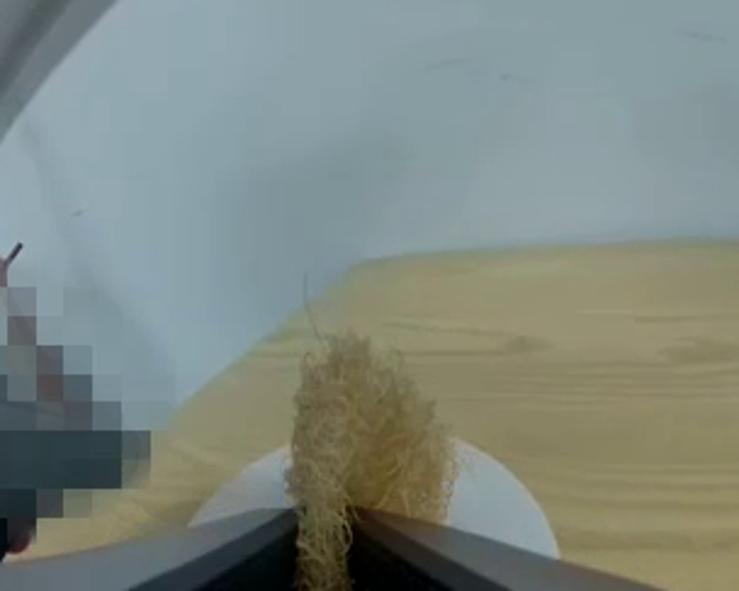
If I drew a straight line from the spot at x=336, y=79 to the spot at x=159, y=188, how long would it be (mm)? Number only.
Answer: 404
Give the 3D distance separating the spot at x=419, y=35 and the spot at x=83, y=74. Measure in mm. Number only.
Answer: 674
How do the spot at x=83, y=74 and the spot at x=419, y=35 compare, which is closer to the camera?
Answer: spot at x=419, y=35
